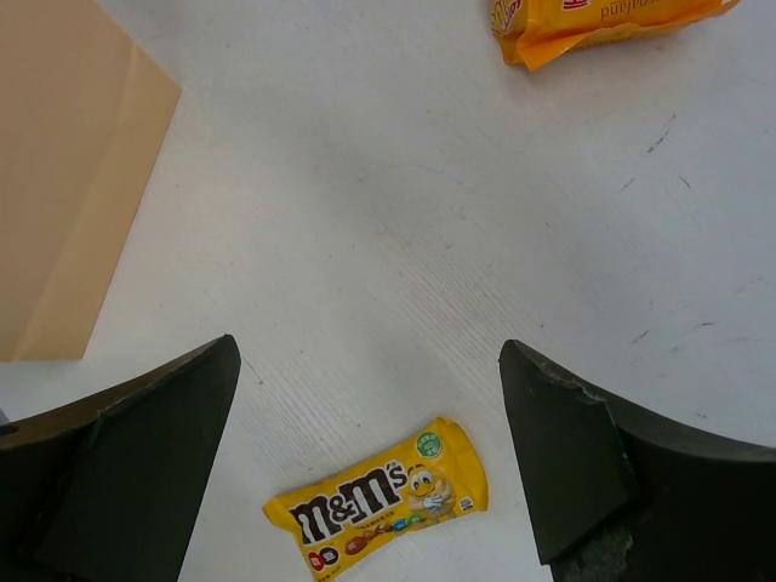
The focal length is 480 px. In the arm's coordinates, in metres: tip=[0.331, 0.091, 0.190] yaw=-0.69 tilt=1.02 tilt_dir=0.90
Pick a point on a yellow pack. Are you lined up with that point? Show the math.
Yellow pack: at (427, 481)
Spot straight below the gripper: (387, 355)
Error right in the picture ≈ 0.025 m
Error up in the picture ≈ -0.078 m
Picture right, in the arm's axes = (cos(yaw), sin(yaw)) = (cos(-0.69), sin(-0.69)) = (0.771, -0.637)
Picture up, in the arm's axes = (-sin(yaw), cos(yaw)) = (0.637, 0.771)
Move = error right × picture right + error up × picture up = 0.025 × (0.771, -0.637) + (-0.078) × (0.637, 0.771) = (-0.030, -0.076) m
Target = tip + move = (0.331, 0.091) + (-0.030, -0.076) = (0.301, 0.015) m
Length of the move = √((-0.030)² + (-0.076)²) = 0.082 m
Lined up (within 0.02 m)? 0.082 ≥ 0.02, so no
